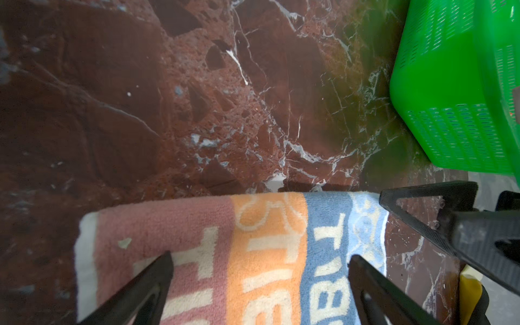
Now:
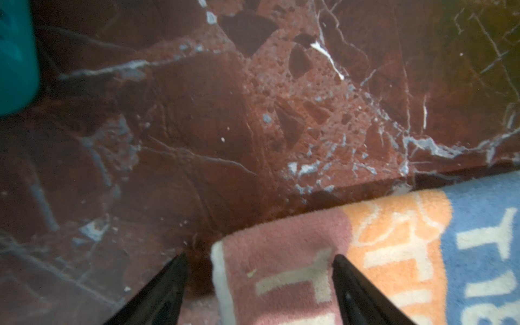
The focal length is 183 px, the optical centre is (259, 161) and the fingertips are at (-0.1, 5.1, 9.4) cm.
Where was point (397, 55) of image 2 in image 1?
[285, 84]
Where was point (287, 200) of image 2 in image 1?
[184, 165]
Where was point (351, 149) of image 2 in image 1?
[246, 137]
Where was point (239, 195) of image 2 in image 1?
[136, 150]
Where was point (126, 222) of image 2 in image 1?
out of view
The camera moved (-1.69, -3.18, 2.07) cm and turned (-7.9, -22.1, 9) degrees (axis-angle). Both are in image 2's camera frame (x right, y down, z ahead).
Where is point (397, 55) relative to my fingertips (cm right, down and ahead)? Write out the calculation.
In image 1: (285, 84)
Lens distortion: small
Corrected for the turn = (285, 84) rotated by (7.9, 22.1, -9) degrees = (352, 29)
Shift in x = 352 − 397 = -45 px
Pixels from centre = 352 − 259 = 93 px
Depth = (focal length × move right − pixels from centre × move ahead) / shift = (183 × (-1.69) − 93 × 2.07) / (-45) = (-309.27 − 192.51) / (-45) = -501.78 / (-45) = 11.2 cm
Right of the camera ≈ 8.5 cm
Down from the camera ≈ -6.1 cm
Offset = (right, down, depth) − fingertips = (8.5, -6.1, 11.2) − (-0.1, 5.1, 9.4) = (8.6, -11.2, 1.8) cm
If I closed now, would that point be between the fingertips? no
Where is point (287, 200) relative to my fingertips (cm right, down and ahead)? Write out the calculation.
In image 1: (184, 165)
Lens distortion: small
Corrected for the turn = (184, 165) rotated by (7.9, 22.1, -9) degrees = (258, 146)
Shift in y = 146 − 200 = -54 px
Pixels from centre = 146 − 161 = -15 px
Depth = (focal length × move down − pixels from centre × move ahead) / shift = (183 × (-3.18) − (-15) × 2.07) / (-54) = (-581.94 − (-31.05)) / (-54) = -550.89 / (-54) = 10.2 cm
Right of the camera ≈ 1.6 cm
Down from the camera ≈ 2.0 cm
Offset = (right, down, depth) − fingertips = (1.6, 2.0, 10.2) − (-0.1, 5.1, 9.4) = (1.7, -3.1, 0.8) cm
If I closed now, would that point be between the fingertips? no
